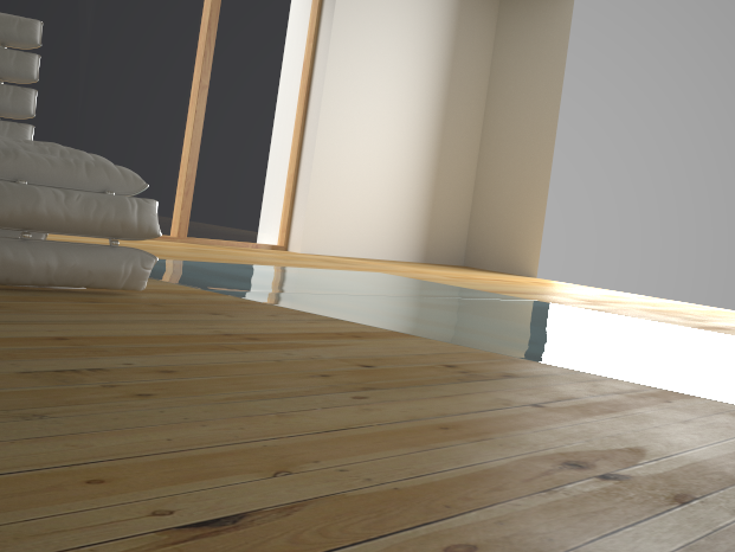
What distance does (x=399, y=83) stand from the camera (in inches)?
317

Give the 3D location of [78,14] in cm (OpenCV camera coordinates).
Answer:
(-162, -147, 597)

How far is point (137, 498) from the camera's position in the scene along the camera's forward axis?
123 centimetres

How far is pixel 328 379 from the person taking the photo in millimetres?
2209

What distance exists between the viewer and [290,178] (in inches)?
295

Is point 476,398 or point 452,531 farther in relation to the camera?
point 476,398

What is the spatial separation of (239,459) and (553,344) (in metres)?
2.19

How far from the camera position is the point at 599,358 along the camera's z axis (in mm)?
3256

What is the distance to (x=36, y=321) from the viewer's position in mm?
2509

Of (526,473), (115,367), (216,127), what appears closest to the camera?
(526,473)

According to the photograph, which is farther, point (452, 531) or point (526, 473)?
point (526, 473)

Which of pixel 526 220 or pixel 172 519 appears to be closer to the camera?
pixel 172 519

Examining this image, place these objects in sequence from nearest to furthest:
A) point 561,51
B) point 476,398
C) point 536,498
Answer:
point 536,498
point 476,398
point 561,51

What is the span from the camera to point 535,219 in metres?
8.69

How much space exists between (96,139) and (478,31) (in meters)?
3.83

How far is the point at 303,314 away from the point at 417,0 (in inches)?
205

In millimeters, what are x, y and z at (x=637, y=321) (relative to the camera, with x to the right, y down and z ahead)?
(1327, 227, 5102)

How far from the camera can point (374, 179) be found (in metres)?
7.99

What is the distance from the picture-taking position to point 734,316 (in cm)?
675

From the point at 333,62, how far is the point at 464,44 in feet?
5.47

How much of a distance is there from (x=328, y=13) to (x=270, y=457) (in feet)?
20.6

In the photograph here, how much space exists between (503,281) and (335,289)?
9.73 ft

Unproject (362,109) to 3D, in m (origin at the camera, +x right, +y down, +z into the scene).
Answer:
(-0.04, -1.23, 7.76)
